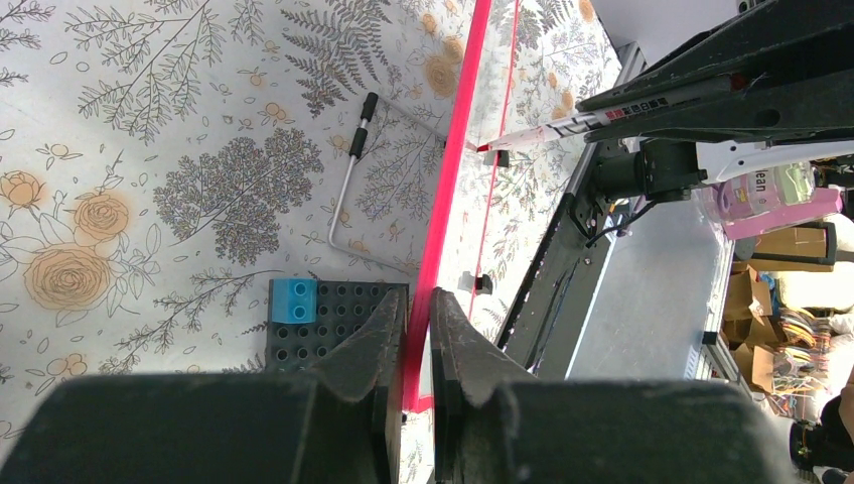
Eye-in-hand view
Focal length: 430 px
Grasp planning: width of the blue block seen at [292, 291]?
3.4 centimeters

farther from camera: the marker seen at [573, 125] or the black grip seen at [369, 106]?
The black grip

Depth reading at the blue block seen at [292, 291]?
31.6 centimeters

